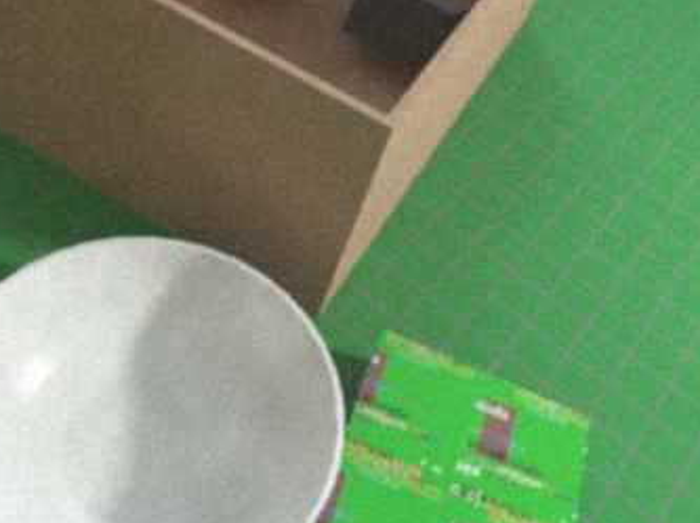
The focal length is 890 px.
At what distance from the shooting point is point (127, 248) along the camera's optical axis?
1.586 ft

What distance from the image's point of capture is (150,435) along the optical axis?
48.3 cm

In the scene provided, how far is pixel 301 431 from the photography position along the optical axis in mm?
475

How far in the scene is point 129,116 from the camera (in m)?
0.514

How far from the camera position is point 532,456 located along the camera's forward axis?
50.4 centimetres

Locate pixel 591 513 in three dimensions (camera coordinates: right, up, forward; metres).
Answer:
(0.137, -0.142, 0.528)

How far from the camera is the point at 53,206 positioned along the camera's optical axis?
559mm

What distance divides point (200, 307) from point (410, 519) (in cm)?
16.0

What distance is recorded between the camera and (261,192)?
0.504 meters

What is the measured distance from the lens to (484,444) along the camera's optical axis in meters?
0.501

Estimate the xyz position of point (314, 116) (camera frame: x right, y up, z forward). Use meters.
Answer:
(-0.018, 0.073, 0.446)

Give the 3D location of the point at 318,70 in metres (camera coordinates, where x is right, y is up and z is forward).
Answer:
(-0.025, 0.151, 0.694)

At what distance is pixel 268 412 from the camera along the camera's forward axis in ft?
1.614
